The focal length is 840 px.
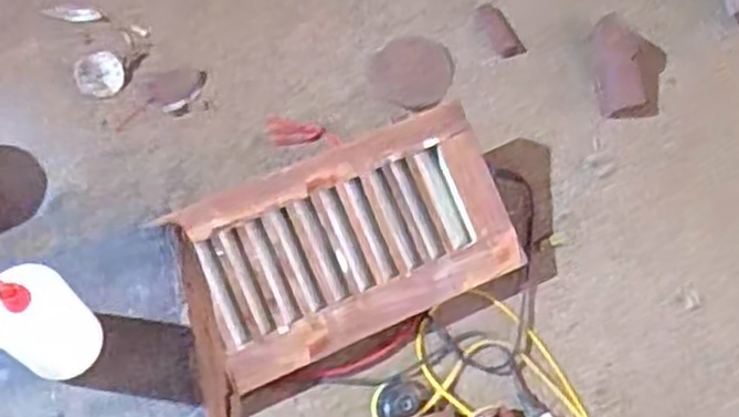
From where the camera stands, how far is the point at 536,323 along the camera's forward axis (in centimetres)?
129.3

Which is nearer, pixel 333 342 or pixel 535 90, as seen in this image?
pixel 333 342

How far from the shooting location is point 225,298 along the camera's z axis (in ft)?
3.92

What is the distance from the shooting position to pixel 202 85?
4.614 ft

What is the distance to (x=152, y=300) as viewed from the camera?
60.6cm

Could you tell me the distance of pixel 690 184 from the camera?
1411mm

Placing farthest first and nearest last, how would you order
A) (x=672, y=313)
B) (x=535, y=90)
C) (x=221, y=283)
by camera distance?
(x=535, y=90) → (x=672, y=313) → (x=221, y=283)

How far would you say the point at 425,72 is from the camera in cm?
148.1

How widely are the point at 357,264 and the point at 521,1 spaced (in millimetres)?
636

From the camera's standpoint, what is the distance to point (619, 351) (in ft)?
4.24

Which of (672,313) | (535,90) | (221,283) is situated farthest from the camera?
(535,90)

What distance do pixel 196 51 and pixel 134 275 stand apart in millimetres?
889

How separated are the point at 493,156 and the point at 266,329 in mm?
476

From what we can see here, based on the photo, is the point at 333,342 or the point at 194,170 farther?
the point at 194,170

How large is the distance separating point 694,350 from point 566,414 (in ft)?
0.77

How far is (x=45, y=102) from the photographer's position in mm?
1395

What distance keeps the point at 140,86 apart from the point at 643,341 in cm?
91.6

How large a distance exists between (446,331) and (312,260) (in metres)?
0.23

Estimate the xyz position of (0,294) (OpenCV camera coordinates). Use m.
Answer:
(-0.213, 0.050, 0.486)

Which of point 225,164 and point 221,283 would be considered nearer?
point 221,283

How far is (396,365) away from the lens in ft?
4.12

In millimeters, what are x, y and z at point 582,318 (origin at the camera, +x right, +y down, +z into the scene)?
(336, 173, 1313)

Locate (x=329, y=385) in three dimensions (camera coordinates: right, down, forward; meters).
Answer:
(-0.059, 0.264, 1.250)
